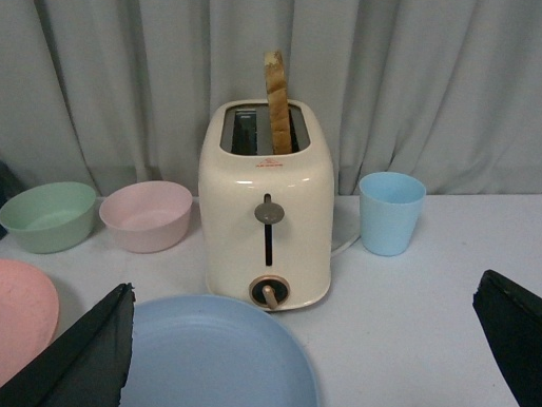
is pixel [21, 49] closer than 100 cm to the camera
Yes
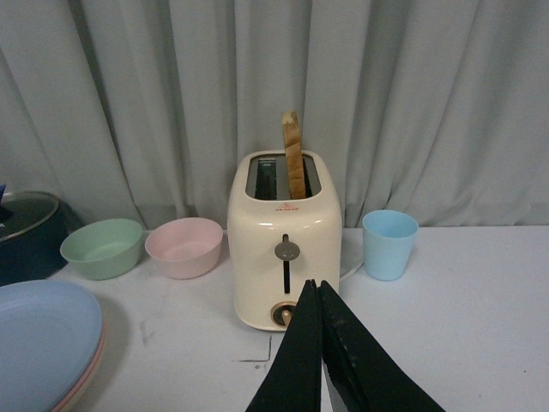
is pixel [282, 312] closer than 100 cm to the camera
Yes
